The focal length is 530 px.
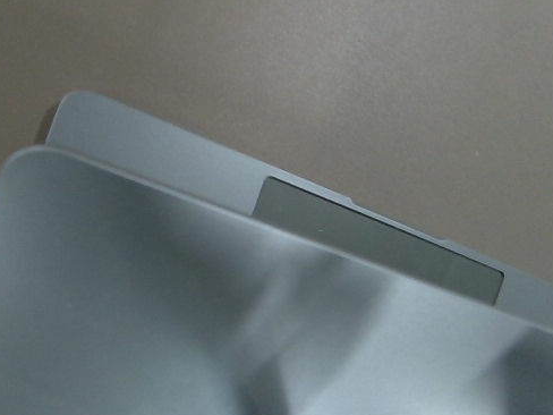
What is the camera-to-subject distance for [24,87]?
0.20 meters

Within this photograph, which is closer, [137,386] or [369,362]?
[137,386]

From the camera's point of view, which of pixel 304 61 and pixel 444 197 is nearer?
pixel 304 61

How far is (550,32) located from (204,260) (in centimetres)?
22.3

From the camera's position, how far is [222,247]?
0.600 feet

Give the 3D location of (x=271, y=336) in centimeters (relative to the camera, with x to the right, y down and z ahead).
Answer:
(-0.2, 4.6, 18.8)

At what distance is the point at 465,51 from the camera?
0.872 ft

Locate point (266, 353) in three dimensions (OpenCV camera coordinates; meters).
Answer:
(-0.003, 0.053, 0.188)

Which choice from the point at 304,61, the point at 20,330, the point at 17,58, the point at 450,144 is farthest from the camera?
the point at 450,144

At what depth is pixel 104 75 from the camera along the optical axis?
205 millimetres

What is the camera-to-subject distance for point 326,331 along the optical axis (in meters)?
0.20

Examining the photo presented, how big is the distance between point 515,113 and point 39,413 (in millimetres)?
257

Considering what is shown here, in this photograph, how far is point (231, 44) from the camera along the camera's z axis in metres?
0.22

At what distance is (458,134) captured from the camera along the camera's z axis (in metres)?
0.27

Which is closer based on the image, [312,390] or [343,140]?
[312,390]

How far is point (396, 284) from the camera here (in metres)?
0.21

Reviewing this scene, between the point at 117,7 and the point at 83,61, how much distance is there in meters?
0.03

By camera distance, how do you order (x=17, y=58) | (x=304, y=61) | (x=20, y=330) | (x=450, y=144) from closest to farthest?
(x=20, y=330) < (x=17, y=58) < (x=304, y=61) < (x=450, y=144)

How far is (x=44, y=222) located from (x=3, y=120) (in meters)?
0.05

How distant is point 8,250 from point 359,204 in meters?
0.15

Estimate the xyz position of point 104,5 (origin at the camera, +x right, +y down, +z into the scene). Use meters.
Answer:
(-0.066, -0.078, 0.204)

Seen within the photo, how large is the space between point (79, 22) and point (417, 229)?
0.17 meters

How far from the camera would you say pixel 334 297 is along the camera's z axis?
0.20 metres
